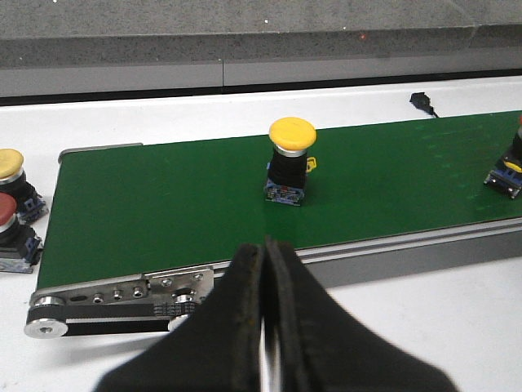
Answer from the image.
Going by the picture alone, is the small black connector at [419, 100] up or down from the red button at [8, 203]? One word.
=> up
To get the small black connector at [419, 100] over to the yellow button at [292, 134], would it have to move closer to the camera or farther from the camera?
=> closer
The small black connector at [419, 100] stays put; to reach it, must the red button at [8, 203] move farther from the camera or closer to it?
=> farther
